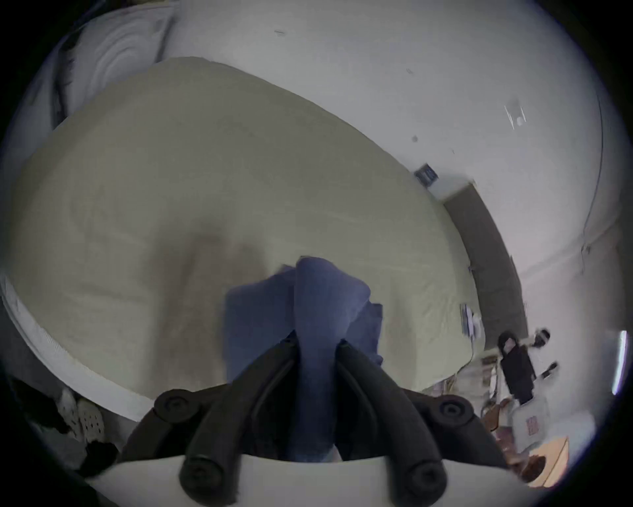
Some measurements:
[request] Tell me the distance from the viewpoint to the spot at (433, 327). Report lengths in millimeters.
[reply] From the viewpoint of this photo, the spot at (433, 327) is 471 millimeters away.
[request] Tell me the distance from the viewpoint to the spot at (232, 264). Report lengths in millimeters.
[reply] From the viewpoint of this photo, the spot at (232, 264) is 253 millimeters away.
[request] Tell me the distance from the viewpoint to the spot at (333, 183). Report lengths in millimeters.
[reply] From the viewpoint of this photo, the spot at (333, 183) is 474 millimeters away.
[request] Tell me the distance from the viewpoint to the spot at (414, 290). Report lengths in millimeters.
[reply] From the viewpoint of this photo, the spot at (414, 290) is 480 millimeters away.
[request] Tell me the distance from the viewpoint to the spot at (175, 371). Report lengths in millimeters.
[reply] From the viewpoint of this photo, the spot at (175, 371) is 154 millimeters away.
